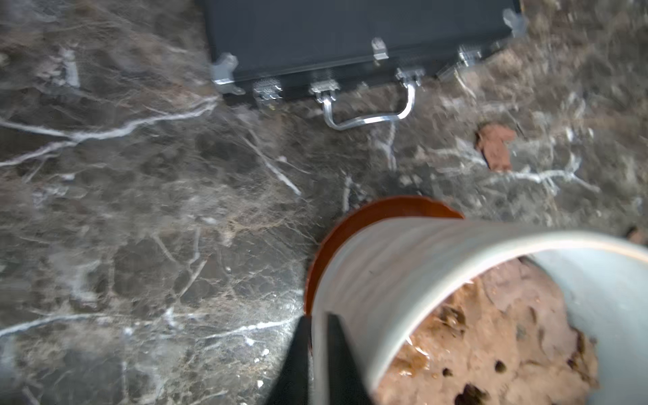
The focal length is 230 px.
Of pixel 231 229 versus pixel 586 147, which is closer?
pixel 231 229

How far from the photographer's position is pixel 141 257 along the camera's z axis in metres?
0.237

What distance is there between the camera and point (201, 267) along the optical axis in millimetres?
243

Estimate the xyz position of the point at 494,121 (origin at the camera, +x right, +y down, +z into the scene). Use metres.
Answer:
(0.216, -0.087, 0.279)

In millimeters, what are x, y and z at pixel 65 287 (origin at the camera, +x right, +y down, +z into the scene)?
(-256, 87, 229)

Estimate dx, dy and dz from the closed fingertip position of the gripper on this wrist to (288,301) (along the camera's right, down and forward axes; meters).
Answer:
(-0.033, 0.057, 0.154)

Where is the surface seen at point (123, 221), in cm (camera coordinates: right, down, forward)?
(-20.3, 2.4, 23.7)

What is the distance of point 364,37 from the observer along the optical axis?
0.204 metres

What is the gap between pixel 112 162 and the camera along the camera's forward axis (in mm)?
238

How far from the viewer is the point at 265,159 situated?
0.828 ft

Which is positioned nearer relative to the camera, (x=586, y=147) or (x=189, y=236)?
(x=189, y=236)

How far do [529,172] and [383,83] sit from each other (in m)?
0.210

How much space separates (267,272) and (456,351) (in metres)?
0.179

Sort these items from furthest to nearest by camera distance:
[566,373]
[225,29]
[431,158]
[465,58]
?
[431,158] → [465,58] → [225,29] → [566,373]

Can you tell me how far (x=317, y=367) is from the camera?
0.081 m

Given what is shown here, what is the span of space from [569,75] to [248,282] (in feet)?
1.515

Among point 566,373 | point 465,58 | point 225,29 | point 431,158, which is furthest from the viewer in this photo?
point 431,158

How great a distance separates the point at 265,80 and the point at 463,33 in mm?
189

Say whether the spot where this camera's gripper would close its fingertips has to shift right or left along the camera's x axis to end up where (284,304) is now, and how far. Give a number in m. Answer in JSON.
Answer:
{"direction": "left", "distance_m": 0.037}

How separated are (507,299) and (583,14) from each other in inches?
15.34

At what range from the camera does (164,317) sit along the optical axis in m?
0.237

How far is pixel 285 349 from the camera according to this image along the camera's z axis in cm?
24.8

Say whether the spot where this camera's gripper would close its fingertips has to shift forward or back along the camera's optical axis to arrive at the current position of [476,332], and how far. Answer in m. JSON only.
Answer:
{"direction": "forward", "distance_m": 0.047}

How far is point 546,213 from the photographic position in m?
0.282

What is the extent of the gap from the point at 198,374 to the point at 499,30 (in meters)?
0.440

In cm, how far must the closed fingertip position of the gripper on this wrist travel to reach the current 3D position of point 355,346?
1.7

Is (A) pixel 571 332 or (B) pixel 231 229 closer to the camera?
(A) pixel 571 332
